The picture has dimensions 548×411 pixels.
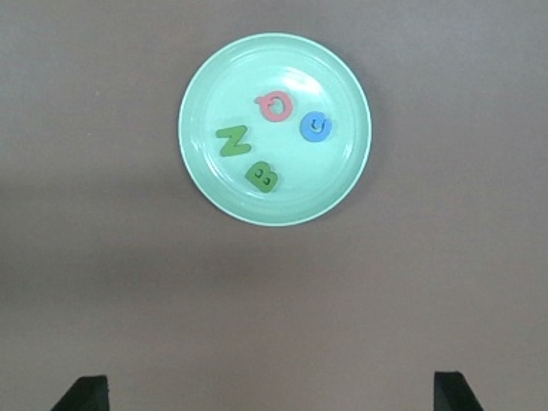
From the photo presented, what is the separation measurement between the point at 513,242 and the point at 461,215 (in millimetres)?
65

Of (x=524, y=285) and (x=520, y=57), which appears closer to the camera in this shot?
(x=520, y=57)

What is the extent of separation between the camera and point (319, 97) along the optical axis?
0.572 meters

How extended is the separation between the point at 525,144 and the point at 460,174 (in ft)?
0.248

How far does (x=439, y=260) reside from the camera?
599mm

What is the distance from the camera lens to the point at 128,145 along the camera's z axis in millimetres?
603

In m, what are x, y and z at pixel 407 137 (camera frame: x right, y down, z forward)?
(0.142, -0.073, 0.577)

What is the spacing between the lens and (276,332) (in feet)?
2.070

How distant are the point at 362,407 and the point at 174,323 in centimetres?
23.7

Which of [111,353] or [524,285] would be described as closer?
[524,285]

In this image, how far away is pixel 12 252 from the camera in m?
0.638

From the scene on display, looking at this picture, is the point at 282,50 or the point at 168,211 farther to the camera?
the point at 168,211

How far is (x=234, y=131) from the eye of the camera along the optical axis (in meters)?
0.587

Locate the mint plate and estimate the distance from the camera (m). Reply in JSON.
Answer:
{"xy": [214, 88], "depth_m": 0.576}

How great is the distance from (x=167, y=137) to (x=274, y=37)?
15.6 cm

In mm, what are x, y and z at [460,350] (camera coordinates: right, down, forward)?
(211, 164, 617)

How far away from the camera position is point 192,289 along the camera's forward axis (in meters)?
0.629

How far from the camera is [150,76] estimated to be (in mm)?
587
